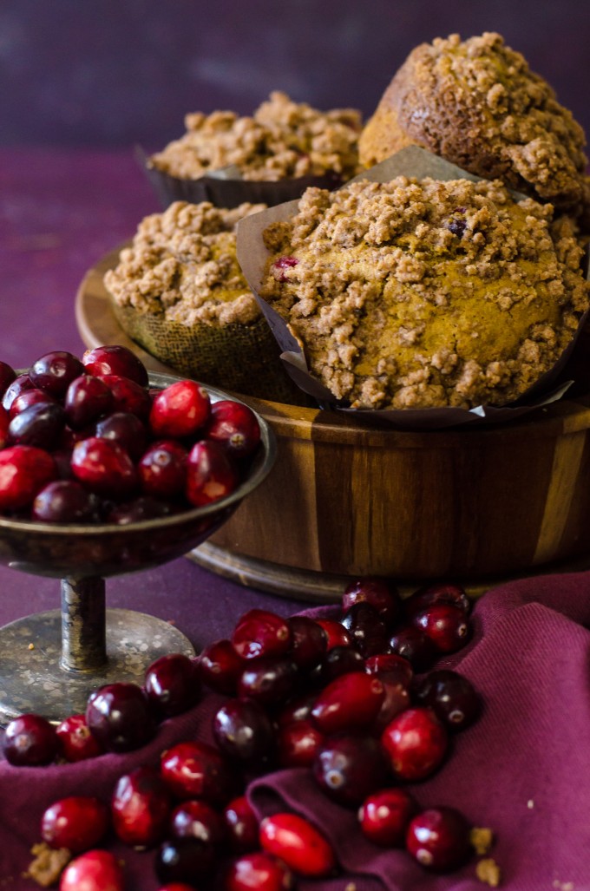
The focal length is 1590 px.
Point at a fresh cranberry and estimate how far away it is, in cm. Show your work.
Location: (140, 807)
Edge pixels: (139, 846), (141, 766)
Span in pixels = √((141 − 139)² + (846 − 766)²) = 80 px
True span ≈ 1.9 cm
Depth = focal length × true span ÷ span in pixels = 1590 × 1.9 ÷ 80 = 37.8 cm
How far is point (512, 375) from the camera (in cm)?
44.4
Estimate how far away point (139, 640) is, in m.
0.45
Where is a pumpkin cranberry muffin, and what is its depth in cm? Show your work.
Location: (266, 142)
Edge pixels: (151, 157), (357, 137)
Span in pixels = √((357 − 151)² + (157 − 137)²) = 207 px
True span ≈ 7.5 cm
Depth = focal length × true span ÷ span in pixels = 1590 × 7.5 ÷ 207 = 57.6 cm
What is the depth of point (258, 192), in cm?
54.9
